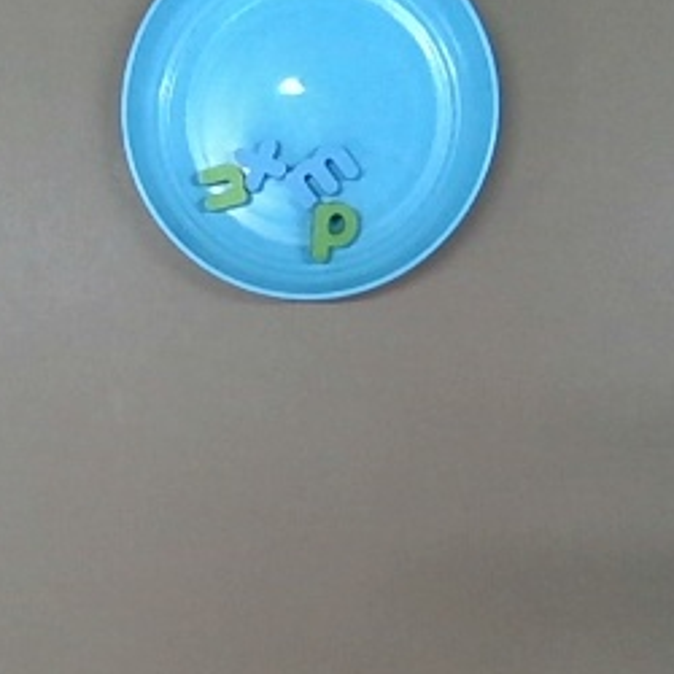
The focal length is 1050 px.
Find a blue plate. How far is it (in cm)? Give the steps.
Location: (308, 95)
Edge pixels: (122, 106), (497, 106)
Apparent size = 497 - 122 = 375 px
Actual size: about 19.8 cm
Distance = focal length * actual size / apparent size = 1050 * 19.8 / 375 = 55.4 cm
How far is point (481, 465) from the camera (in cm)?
59.4
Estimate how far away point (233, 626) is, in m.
0.61
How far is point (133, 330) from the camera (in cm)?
59.6
